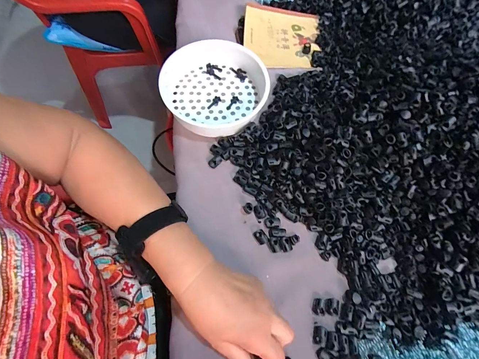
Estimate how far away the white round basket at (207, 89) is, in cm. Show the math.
Opposite edges: (158, 88), (270, 88)
Physical size ~ 18.5 cm
Size in the image = 270 - 158 = 112 px
Focal length ~ 270 px
Depth = focal length * physical size / size in the image = 270 * 18.5 / 112 = 44.6 cm
